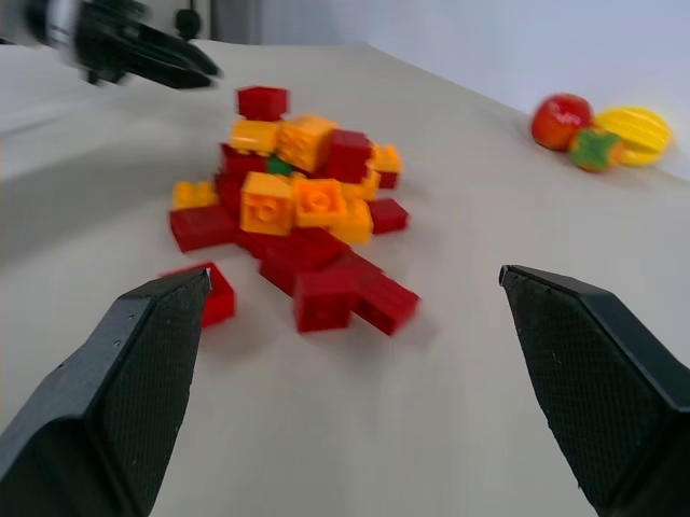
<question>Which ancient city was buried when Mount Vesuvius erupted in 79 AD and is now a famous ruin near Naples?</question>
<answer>Pompeii</answer>
<question>Which one is more distant from the lens: the green block at (x=279, y=166) or the surface at (x=345, y=303)?</question>
<answer>green block at (x=279, y=166)</answer>
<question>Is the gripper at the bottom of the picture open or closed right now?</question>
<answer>It's open</answer>
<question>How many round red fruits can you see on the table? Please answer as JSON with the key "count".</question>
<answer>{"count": 1}</answer>
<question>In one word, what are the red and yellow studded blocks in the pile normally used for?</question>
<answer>Building</answer>
